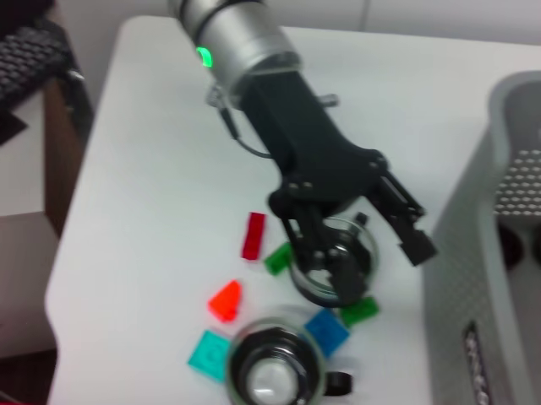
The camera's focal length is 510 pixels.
1. Of the surface at (340,190) and the surface at (2,347), which is a longer way from the camera?
the surface at (2,347)
2. Give me the depth of the surface at (114,299).
451 mm
3. Depth to the surface at (488,72), please.
642 mm
4. How far off is the surface at (139,356) from whoever took this picture?
424 mm
5. Which one is deeper in the image, the surface at (116,269) or the surface at (73,163)?
the surface at (73,163)
6. Measure the straight-line distance from the surface at (340,190) to the surface at (139,356).
239 mm
7. Let me check the distance from the surface at (2,347) to the surface at (488,72).
1030 mm
